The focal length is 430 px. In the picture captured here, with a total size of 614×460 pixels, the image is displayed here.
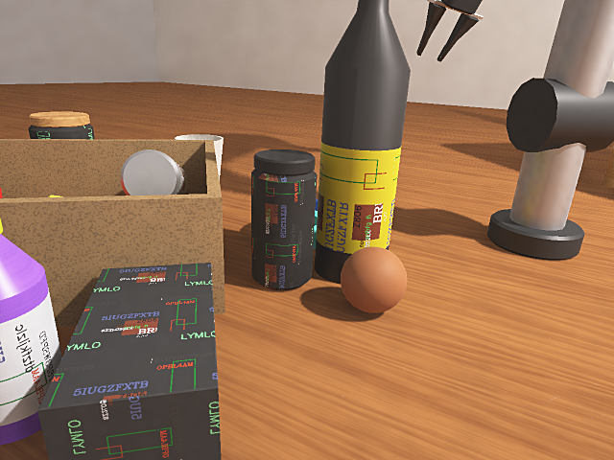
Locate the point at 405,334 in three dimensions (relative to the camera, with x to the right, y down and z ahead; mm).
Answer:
(93, 99, 403)

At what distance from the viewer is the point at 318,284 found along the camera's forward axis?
19.23 inches

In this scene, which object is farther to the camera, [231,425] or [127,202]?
[127,202]

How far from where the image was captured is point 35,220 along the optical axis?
35.2 centimetres

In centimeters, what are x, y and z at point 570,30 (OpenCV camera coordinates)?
(31.4, -23.8, 50.9)

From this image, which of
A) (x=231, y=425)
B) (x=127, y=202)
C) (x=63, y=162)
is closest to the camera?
(x=231, y=425)

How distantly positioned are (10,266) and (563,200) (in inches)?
24.16

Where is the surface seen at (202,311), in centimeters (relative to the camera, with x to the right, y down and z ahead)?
(-7.7, 6.1, 31.7)

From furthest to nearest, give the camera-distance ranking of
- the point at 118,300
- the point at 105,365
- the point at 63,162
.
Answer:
the point at 63,162, the point at 118,300, the point at 105,365

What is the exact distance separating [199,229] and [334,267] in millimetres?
169

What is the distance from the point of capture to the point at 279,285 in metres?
0.46

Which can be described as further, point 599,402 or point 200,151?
point 200,151

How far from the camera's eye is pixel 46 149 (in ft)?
1.95

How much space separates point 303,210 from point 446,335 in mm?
185

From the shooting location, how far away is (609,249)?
0.62m

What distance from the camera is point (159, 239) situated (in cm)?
38.1

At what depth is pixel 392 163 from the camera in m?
0.45

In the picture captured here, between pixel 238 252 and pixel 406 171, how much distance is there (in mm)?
615

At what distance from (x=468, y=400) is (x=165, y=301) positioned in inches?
9.62

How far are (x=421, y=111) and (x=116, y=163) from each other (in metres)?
2.22

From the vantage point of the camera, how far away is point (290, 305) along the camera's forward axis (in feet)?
1.45

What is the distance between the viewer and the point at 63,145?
1.958 ft
